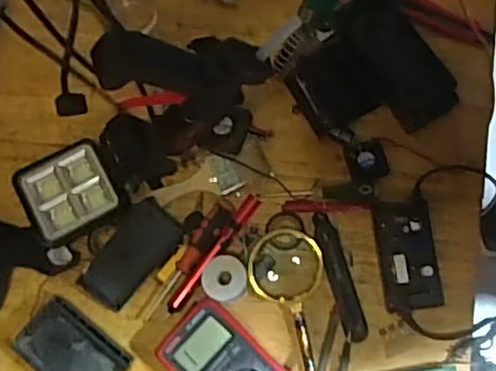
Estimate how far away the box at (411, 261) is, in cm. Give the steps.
Edge pixels: (398, 202), (416, 309)
Physical size ~ 13.4 cm
Apparent size = sqrt((416 - 398)**2 + (309 - 202)**2) = 109 px
Focal length ~ 650 px
Distance from the camera = focal length * physical size / apparent size = 650 * 13.4 / 109 = 79.9 cm
